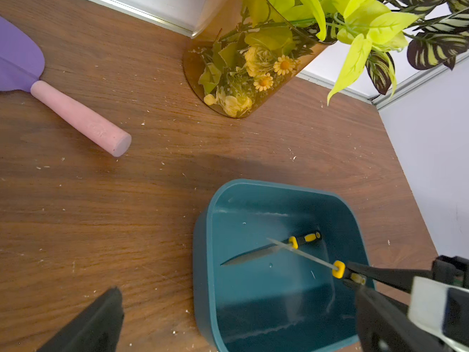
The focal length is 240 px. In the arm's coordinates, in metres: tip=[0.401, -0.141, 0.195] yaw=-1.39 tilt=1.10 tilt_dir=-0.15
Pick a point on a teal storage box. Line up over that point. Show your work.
Teal storage box: pixel (272, 304)
Where the gripper would land: (134, 304)
Gap right in the picture ~ 0.163 m
Gap up in the picture ~ 0.001 m
Picture right, in the arm's axes = (cos(yaw), sin(yaw)) = (cos(-1.39), sin(-1.39)) = (0.180, -0.984)
Picture up, in the arm's axes = (-sin(yaw), cos(yaw)) = (0.984, 0.180)
Move = gap right * picture right + gap up * picture up = 0.163 * (0.180, -0.984) + 0.001 * (0.984, 0.180) = (0.030, -0.160) m
Target = tip + move = (0.401, -0.141) + (0.030, -0.160) = (0.431, -0.301) m
Distance to move = sqrt(0.030**2 + (-0.160)**2) = 0.163 m
Lined up to begin with (within 0.02 m)? 0.163 >= 0.02, so no
